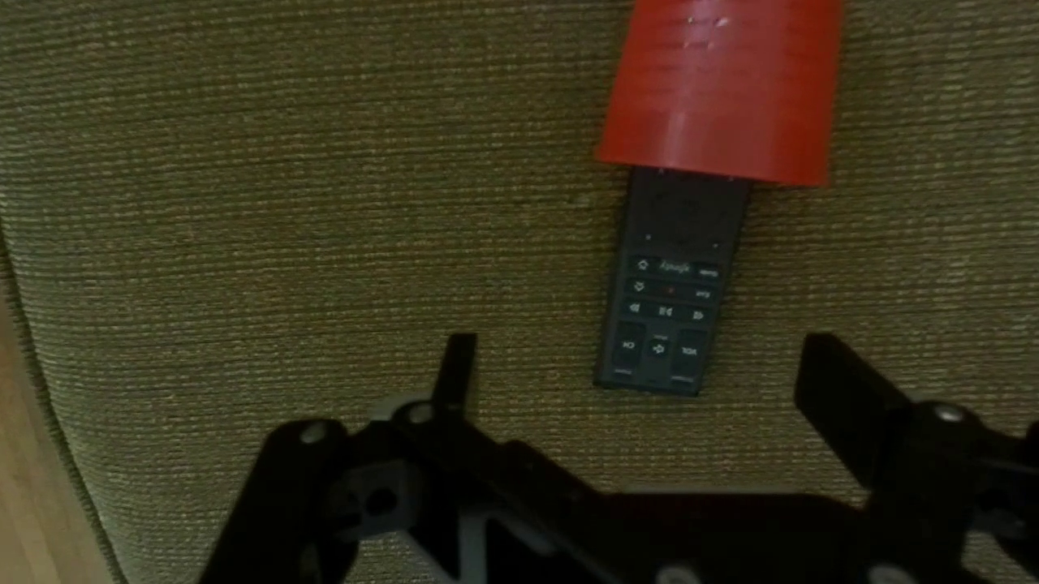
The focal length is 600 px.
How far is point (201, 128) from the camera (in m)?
0.245
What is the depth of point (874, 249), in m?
0.240
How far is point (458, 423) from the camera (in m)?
0.113
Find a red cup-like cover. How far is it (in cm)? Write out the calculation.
Location: (726, 74)
Edge pixels: (618, 72), (833, 94)
Size in pixels = sqrt((833 - 618)^2 + (94 - 72)^2) = 216 px
True size: about 6.6 cm
Depth = focal length * true size / size in pixels = 600 * 6.6 / 216 = 18.3 cm
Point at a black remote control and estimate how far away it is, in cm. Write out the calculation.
Location: (683, 216)
Edge pixels: (614, 272), (721, 291)
Size in pixels = sqrt((721 - 614)^2 + (291 - 272)^2) = 109 px
True size: about 4.2 cm
Depth = focal length * true size / size in pixels = 600 * 4.2 / 109 = 23.1 cm
